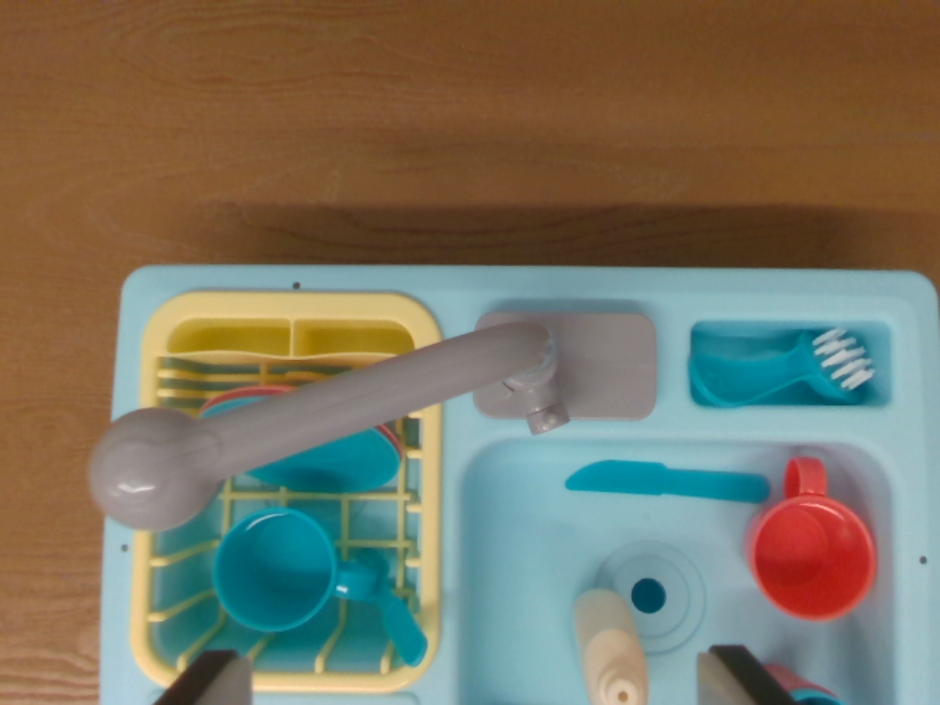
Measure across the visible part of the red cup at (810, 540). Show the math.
Physical span: about 6.1 cm
Opposite edges: (757, 580), (852, 511)
Apparent span = sqrt((852 - 757)^2 + (580 - 511)^2) = 117 px
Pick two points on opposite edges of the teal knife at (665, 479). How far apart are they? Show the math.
Physical span: about 10.3 cm
Opposite edges: (574, 473), (770, 487)
Apparent span = sqrt((770 - 574)^2 + (487 - 473)^2) = 196 px
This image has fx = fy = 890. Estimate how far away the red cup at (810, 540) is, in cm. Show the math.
Depth = focal length * physical span / apparent span = 890 * 6.1 / 117 = 46.4 cm
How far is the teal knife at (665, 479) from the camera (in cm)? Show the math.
Depth = focal length * physical span / apparent span = 890 * 10.3 / 196 = 46.8 cm
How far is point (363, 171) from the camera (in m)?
0.543
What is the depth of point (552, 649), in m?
0.480
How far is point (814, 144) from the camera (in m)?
0.532
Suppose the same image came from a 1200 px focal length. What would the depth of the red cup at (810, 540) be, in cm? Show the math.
Depth = focal length * physical span / apparent span = 1200 * 6.1 / 117 = 62.6 cm
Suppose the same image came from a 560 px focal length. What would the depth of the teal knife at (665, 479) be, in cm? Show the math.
Depth = focal length * physical span / apparent span = 560 * 10.3 / 196 = 29.4 cm
